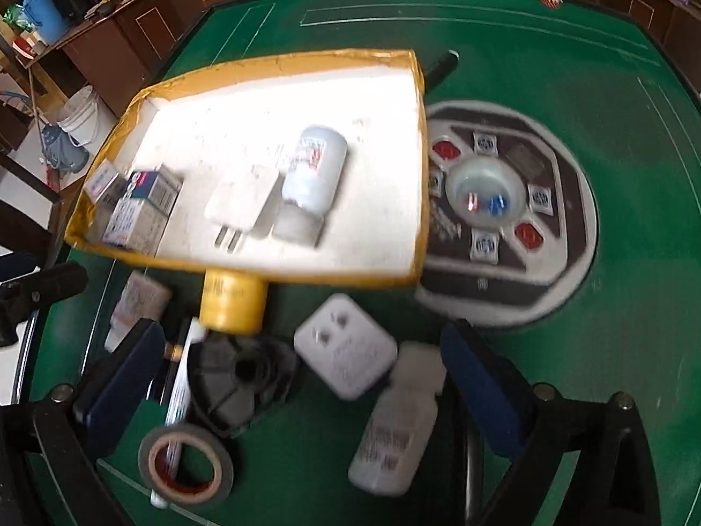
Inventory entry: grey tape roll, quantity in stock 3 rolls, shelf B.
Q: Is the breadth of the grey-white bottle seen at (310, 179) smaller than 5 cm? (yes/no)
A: Yes
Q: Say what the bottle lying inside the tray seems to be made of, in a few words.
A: White plastic
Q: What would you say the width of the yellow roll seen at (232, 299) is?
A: About 3.7 cm
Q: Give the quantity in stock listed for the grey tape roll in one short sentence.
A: The listed quantity in stock is 3 rolls.
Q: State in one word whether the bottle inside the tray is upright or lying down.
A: Lying
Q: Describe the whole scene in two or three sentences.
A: A shallow white tray with yellow-taped edges sits on a green table, holding a white bottle, a plug adapter and small boxes. Other small items, including a grey tape roll, another white bottle and a yellow cylinder, lie on the table near the dark gripper jaws. To the right of the tray is a round console with a clear dome over dice.
